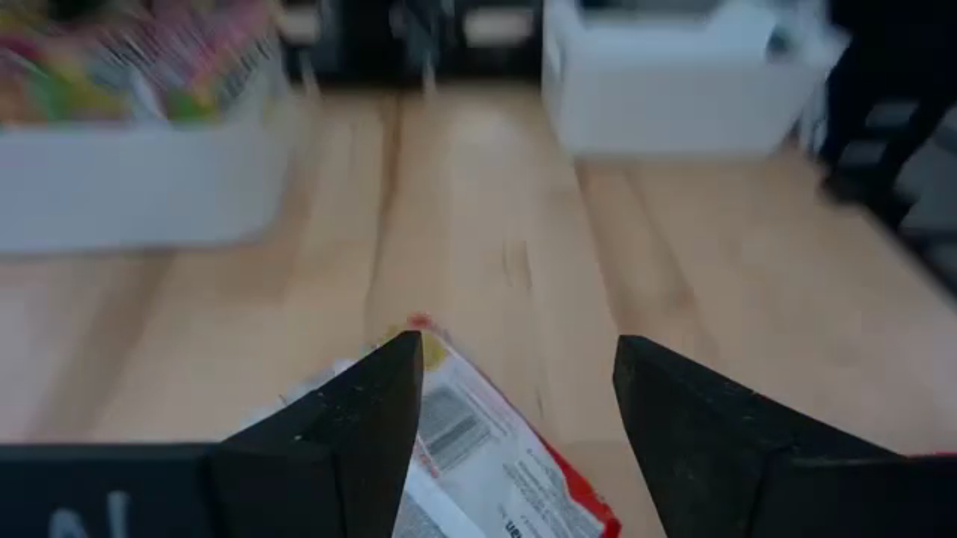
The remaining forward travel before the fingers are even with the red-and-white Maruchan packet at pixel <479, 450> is 4 cm.
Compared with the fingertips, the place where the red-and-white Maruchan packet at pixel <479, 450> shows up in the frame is lower.
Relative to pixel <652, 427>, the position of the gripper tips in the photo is higher.
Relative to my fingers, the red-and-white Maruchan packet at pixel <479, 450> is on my left.
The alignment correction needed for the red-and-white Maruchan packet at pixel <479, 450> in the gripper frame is 1 cm left and 6 cm down.
